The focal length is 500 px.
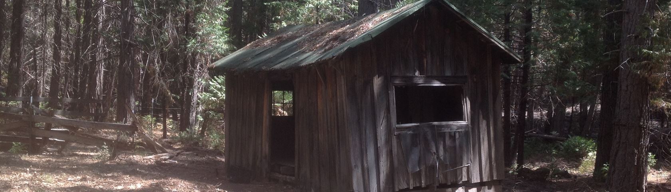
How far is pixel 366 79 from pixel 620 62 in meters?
5.96

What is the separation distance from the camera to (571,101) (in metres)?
26.9

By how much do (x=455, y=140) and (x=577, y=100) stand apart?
11.8 m

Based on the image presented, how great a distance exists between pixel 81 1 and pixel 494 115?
20.9 m

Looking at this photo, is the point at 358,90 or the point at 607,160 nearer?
the point at 358,90

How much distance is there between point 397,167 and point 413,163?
34 cm

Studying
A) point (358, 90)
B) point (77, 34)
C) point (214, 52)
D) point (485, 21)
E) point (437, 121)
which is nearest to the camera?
point (358, 90)

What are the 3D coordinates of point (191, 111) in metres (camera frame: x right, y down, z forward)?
(-5.37, 0.57, 18.84)

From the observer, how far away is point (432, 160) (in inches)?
339

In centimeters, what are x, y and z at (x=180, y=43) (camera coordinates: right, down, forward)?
(-552, -187, 1795)

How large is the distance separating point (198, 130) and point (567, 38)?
13.1m

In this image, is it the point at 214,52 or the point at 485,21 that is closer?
the point at 485,21

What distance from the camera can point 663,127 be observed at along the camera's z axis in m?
17.6

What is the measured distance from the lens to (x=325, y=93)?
332 inches

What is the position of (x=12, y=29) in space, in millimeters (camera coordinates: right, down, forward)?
(-11770, -2441, 18422)

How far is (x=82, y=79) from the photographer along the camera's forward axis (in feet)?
81.4

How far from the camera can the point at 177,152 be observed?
45.2 feet

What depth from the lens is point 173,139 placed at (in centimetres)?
1838

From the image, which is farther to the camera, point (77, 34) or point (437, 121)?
point (77, 34)

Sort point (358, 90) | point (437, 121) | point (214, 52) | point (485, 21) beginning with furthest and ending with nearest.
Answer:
point (214, 52)
point (485, 21)
point (437, 121)
point (358, 90)

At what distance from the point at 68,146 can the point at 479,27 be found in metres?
11.8

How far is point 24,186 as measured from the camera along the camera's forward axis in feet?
27.3

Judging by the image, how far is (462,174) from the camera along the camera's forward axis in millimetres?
9008
